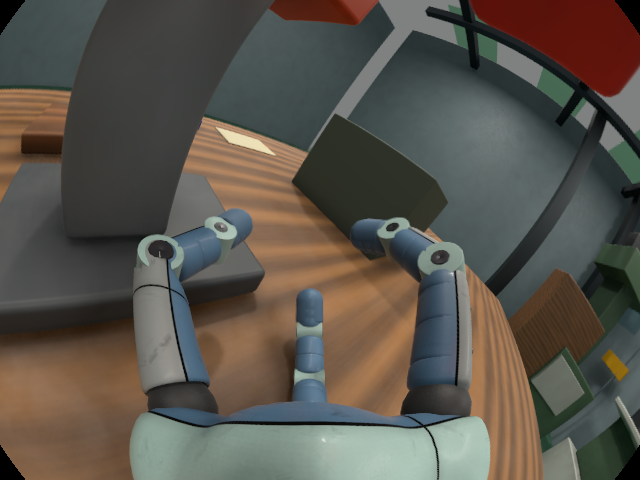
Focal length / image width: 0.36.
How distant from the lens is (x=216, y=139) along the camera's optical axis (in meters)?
0.403

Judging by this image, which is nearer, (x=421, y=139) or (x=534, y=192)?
(x=534, y=192)

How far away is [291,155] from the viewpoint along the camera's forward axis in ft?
2.129

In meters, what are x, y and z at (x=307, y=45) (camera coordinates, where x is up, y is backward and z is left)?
(4.733, -4.155, 0.304)

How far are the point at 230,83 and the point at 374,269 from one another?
5346mm

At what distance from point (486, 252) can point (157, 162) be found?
5.483 metres

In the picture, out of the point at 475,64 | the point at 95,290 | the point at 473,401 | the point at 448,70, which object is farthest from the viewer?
the point at 448,70

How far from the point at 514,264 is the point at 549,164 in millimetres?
2856

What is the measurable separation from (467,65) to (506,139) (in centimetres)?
225.9

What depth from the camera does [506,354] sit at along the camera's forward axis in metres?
0.402

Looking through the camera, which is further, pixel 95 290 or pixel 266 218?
pixel 266 218

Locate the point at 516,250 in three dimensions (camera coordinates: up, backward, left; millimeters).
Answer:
(-169, -2728, -3161)

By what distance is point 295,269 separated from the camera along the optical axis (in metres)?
0.226

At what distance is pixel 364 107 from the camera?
5619 millimetres

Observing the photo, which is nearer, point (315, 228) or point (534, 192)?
point (315, 228)

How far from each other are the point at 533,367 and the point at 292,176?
3333 mm

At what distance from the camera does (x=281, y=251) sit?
0.236 metres

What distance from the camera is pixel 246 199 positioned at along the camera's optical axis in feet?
0.921

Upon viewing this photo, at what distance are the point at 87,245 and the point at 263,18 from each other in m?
5.583

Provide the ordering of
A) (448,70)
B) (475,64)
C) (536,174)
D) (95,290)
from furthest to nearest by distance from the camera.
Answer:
(448,70) > (475,64) > (536,174) > (95,290)

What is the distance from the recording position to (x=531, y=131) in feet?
10.376

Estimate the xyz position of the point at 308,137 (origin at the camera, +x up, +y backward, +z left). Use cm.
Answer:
(318.6, -662.9, 35.7)

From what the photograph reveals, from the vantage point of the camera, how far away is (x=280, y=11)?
0.102 m
